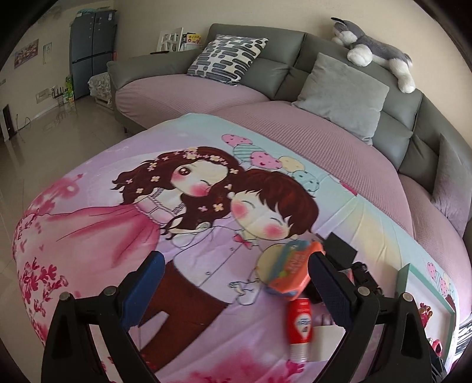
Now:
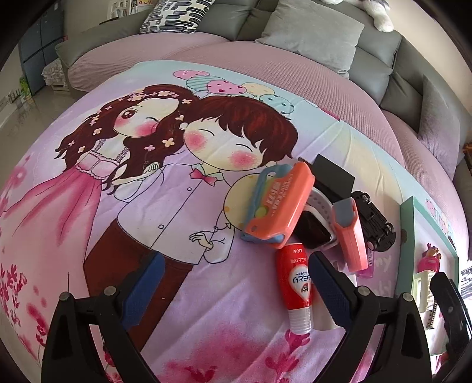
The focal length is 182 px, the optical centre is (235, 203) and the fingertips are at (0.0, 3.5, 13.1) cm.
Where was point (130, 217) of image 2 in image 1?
[184, 262]
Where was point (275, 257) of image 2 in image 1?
[287, 306]
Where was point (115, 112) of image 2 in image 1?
[172, 166]
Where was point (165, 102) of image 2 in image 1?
[216, 167]
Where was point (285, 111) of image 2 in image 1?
[311, 189]
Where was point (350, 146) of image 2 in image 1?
[361, 221]
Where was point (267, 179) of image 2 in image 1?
[290, 250]
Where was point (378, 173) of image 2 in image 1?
[382, 243]
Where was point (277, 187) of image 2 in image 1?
[297, 258]
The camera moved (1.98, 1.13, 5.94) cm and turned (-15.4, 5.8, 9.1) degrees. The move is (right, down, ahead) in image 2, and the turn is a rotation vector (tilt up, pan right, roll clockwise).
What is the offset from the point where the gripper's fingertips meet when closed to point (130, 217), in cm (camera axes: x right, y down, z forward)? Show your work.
Same point in image 1: (184, 262)
Lens distortion: too large to triangulate
Estimated depth ≈ 13.7 cm
Right of the camera ≈ -8.9 cm
Down from the camera ≈ 1.3 cm
From the fingertips = (right, down, depth) - fingertips = (-8.9, 1.3, 13.7) - (0.0, 3.5, 13.1) = (-8.9, -2.2, 0.6) cm
Is that point where the fingertips would close? no
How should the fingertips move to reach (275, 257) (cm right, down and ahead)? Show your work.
Same point in image 1: (287, 306)
Lens distortion: too large to triangulate
Estimated depth ≈ 14.3 cm
Right of the camera ≈ 3.3 cm
Down from the camera ≈ 4.6 cm
From the fingertips = (right, down, depth) - fingertips = (3.3, 4.6, 14.3) - (0.0, 3.5, 13.1) = (3.3, 1.1, 1.2) cm
Is that point where the fingertips would close? maybe
